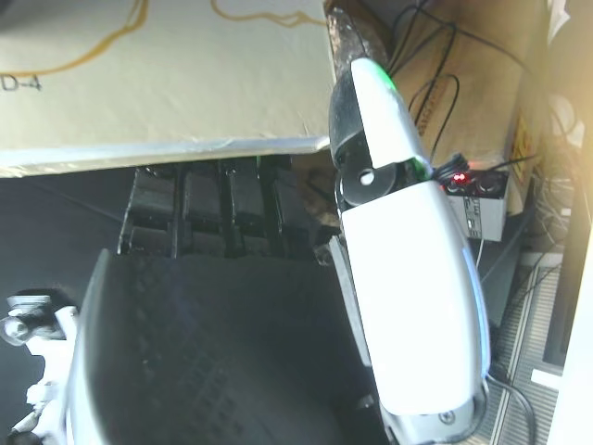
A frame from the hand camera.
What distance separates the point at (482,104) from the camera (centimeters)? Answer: 51.8 centimetres from the camera.
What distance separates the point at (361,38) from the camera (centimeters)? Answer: 65.1 centimetres from the camera.
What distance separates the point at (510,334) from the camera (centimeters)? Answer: 199.6 centimetres from the camera.
